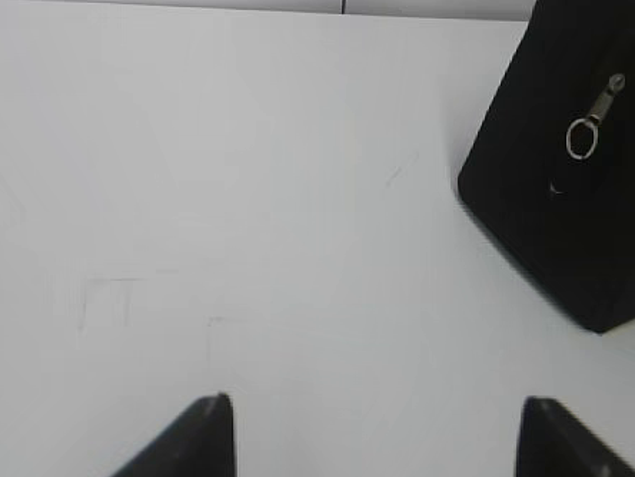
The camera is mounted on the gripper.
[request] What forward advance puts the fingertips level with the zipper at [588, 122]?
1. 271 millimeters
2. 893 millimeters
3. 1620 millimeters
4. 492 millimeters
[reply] 1
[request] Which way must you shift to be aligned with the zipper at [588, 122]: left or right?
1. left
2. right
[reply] 2
